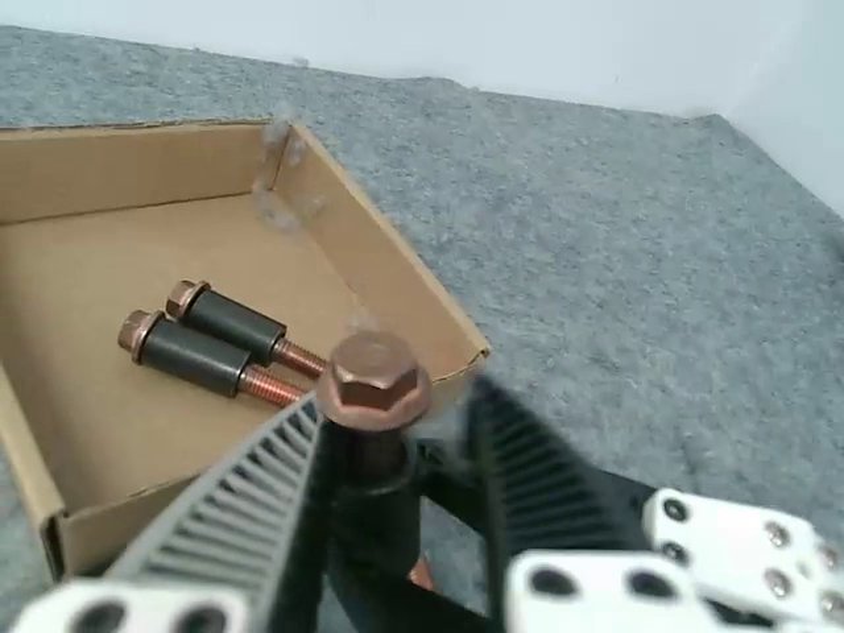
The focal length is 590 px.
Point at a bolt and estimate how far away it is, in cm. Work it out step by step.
Position in the image: (198, 306)
Opposite edges: (239, 345), (256, 313)
Size in the image = sqrt((256 - 239)^2 + (345 - 313)^2) = 36 px
Real size ≈ 1.5 cm
Depth = focal length * real size / size in the image = 590 * 1.5 / 36 = 24.6 cm
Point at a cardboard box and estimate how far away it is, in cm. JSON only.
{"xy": [115, 214], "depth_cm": 29.4}
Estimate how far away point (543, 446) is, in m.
0.11
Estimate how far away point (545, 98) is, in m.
0.62
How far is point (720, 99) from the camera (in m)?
0.74
